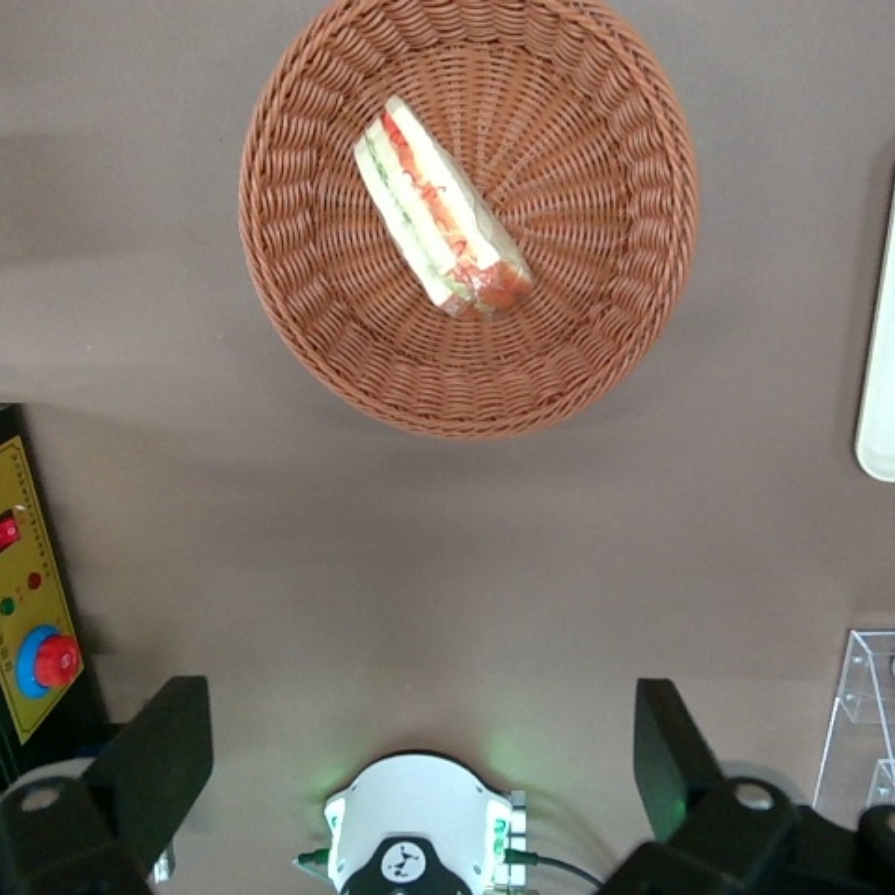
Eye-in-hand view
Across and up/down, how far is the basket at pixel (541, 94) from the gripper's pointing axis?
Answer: right: 5.3 cm and up: 23.5 cm
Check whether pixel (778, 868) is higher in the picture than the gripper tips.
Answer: no
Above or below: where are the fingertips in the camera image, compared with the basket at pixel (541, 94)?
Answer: below
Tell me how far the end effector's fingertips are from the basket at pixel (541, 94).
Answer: 42.4 cm
